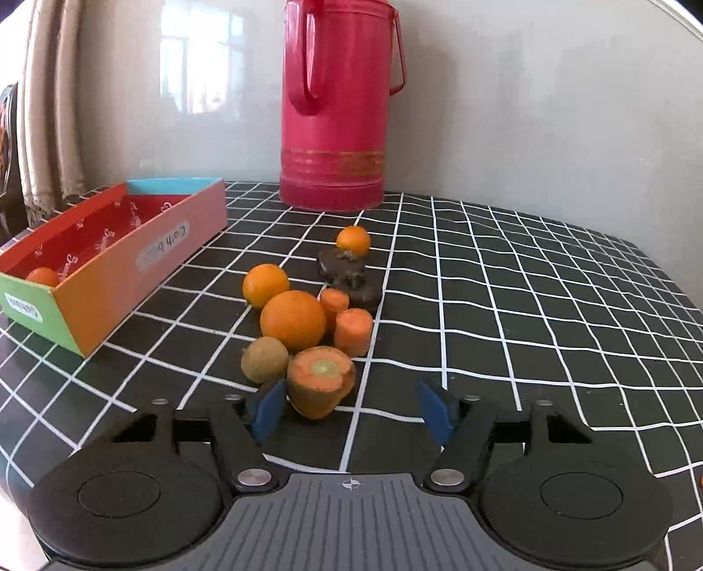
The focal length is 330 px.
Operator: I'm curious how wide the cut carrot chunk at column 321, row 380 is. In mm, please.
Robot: Approx. 38 mm.
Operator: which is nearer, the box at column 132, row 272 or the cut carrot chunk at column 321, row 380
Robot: The cut carrot chunk.
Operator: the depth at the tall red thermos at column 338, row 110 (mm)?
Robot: Approx. 345 mm.
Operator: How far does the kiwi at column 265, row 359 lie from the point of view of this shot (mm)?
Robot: Approx. 167 mm.
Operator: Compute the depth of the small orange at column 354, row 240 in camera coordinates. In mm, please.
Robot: Approx. 288 mm.
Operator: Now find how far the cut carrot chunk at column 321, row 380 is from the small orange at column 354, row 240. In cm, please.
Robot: Approx. 16.3 cm.
